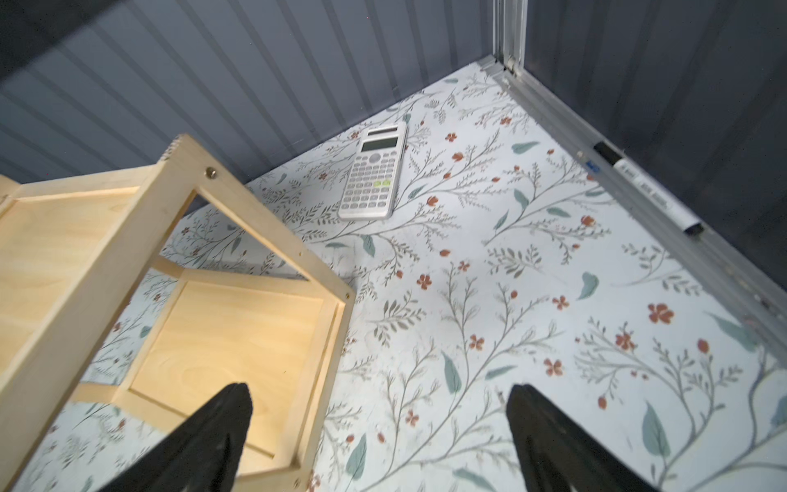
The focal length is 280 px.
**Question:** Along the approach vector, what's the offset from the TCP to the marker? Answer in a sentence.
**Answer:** Only counting the approach direction, the marker is forward of the fingertip plane by 22.9cm.

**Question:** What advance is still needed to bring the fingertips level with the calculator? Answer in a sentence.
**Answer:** The remaining forward travel before the fingers are even with the calculator is 33.3cm.

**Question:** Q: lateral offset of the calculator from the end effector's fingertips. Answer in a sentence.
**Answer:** The horizontal offset in the image from the tool tip to the calculator is 1.3cm left.

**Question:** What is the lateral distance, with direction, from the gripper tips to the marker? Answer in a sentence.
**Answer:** The left/right gap between the gripper fingers and the marker measures 28.7cm right.

